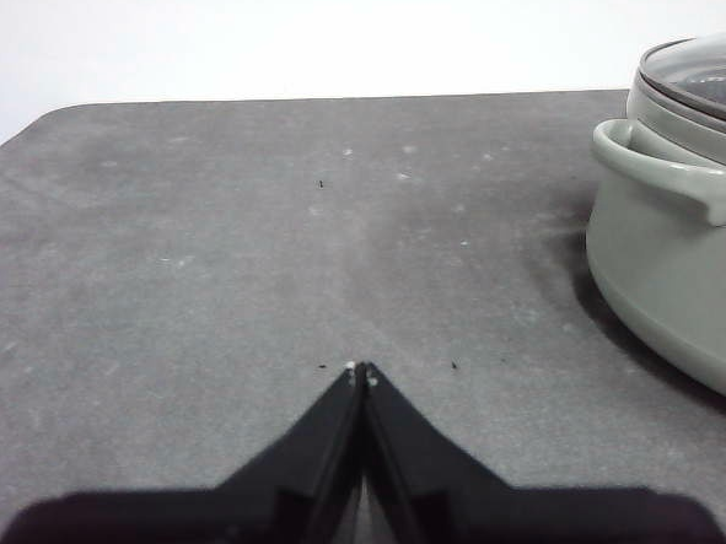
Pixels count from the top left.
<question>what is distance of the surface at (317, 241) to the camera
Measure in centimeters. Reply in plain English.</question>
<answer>Approximately 42.5 cm.</answer>
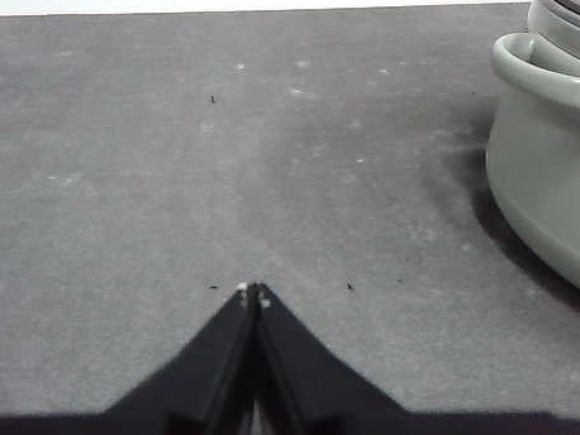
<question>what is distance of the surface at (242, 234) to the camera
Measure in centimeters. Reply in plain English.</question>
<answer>Approximately 34.9 cm.</answer>
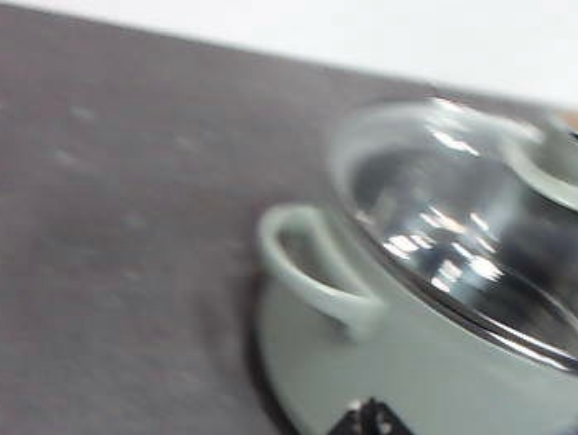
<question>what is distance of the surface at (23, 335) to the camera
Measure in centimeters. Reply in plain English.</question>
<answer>Approximately 41.2 cm.</answer>
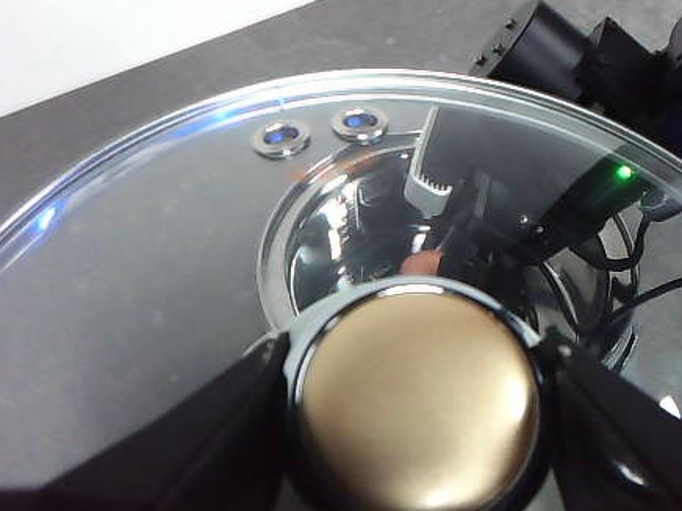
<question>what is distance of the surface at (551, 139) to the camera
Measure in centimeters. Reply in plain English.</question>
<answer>Approximately 20.4 cm.</answer>
